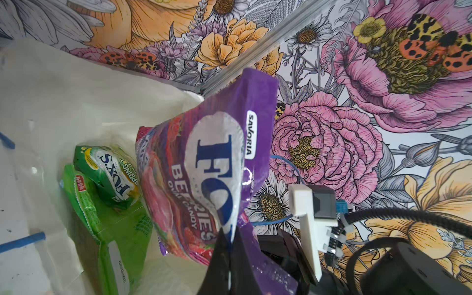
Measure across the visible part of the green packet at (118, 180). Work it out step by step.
Physical size ≈ 11.9 cm
Edge pixels: (88, 145), (136, 201)
Size in pixels = √((136 - 88)² + (201 - 145)²) = 74 px
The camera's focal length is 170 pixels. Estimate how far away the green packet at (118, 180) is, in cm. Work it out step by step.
Distance from the camera = focal length · physical size / size in pixels = 170 · 11.9 / 74 = 27.3 cm
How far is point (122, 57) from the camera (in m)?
0.457
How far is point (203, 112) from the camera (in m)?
0.096
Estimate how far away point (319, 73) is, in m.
0.495
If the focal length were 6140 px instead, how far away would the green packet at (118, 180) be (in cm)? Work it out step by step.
Distance from the camera = focal length · physical size / size in pixels = 6140 · 11.9 / 74 = 987.4 cm
